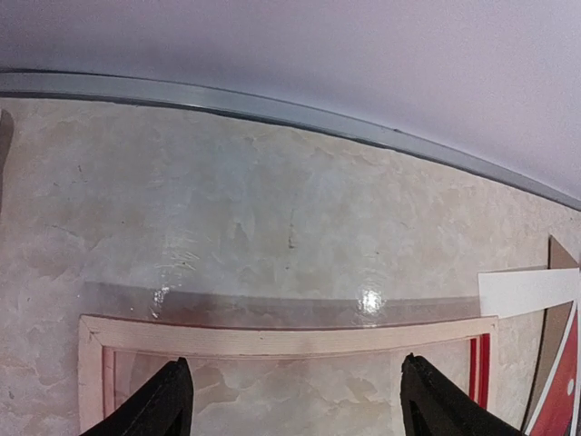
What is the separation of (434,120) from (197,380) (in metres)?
0.301

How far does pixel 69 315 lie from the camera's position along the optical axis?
15.9 cm

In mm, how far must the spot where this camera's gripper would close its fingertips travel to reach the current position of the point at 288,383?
116

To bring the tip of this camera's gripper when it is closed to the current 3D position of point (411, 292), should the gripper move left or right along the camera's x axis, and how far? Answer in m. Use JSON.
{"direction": "right", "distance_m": 0.097}

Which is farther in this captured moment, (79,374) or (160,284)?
(160,284)

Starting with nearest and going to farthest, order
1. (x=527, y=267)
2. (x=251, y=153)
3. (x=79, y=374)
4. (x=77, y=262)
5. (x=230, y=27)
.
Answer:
(x=79, y=374)
(x=77, y=262)
(x=230, y=27)
(x=251, y=153)
(x=527, y=267)

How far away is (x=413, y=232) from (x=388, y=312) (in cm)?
7.3

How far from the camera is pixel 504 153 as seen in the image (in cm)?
33.0

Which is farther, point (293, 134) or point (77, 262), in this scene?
point (293, 134)

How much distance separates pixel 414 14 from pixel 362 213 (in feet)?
0.503

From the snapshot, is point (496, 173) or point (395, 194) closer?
point (395, 194)

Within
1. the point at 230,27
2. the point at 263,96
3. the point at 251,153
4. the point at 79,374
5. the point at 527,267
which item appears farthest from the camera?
the point at 527,267

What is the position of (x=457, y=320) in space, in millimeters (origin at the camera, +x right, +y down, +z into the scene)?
(152, 93, 256)

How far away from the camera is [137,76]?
229 millimetres

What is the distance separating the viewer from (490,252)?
11.58 inches

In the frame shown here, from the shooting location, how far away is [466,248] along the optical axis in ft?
0.924

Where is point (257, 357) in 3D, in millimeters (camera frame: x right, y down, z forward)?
(-21, 88, 190)

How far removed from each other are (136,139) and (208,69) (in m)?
0.080

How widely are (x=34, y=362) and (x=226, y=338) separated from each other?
13.1 cm

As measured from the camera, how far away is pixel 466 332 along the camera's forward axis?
23.2 centimetres

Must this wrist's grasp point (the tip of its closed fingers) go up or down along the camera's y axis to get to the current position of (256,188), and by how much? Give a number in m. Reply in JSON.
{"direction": "up", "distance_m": 0.072}

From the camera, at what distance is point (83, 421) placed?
13.2cm

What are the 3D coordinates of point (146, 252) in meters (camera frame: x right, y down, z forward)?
(-0.091, 0.022, 0.187)

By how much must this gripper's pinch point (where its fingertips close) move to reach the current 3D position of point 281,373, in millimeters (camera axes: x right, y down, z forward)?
(-7, 51, 101)

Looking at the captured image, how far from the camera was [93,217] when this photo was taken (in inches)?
7.11

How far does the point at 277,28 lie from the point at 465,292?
10.80 inches

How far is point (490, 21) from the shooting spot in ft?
0.530
